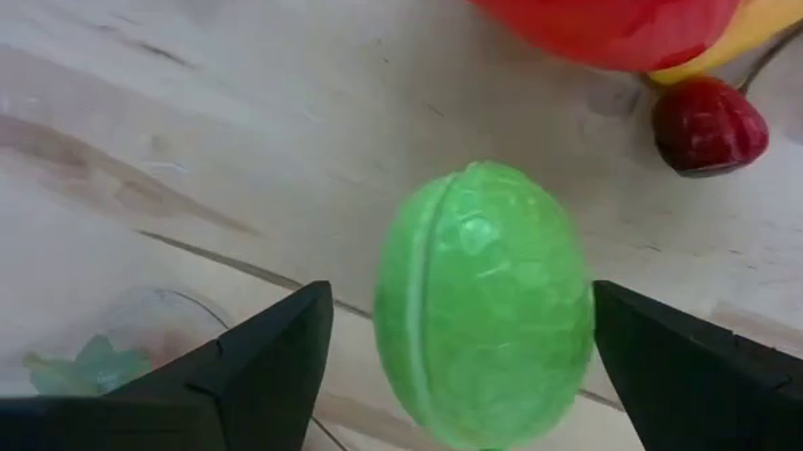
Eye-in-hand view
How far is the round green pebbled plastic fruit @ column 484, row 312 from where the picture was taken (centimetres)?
8.4
